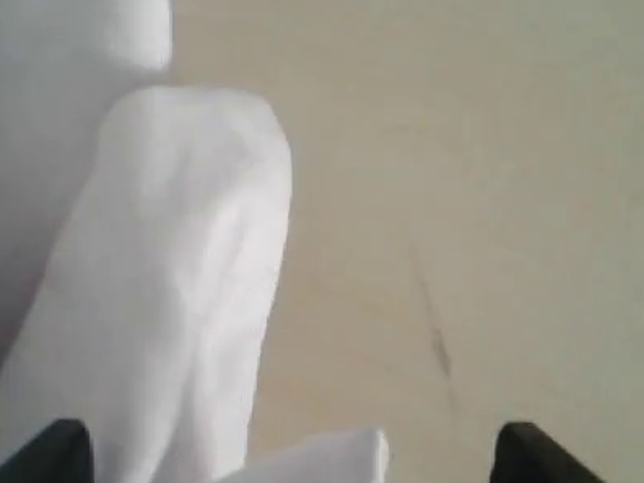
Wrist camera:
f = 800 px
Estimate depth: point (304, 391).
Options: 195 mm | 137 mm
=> 195 mm
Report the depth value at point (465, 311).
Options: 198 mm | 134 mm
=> 198 mm
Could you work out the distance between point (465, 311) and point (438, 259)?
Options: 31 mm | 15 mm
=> 15 mm
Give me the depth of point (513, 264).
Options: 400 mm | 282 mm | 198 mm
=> 198 mm
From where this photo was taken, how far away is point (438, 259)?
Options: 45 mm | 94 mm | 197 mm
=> 197 mm
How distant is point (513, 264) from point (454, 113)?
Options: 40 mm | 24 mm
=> 40 mm
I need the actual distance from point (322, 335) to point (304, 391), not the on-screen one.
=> 14 mm
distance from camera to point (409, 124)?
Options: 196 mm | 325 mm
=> 196 mm
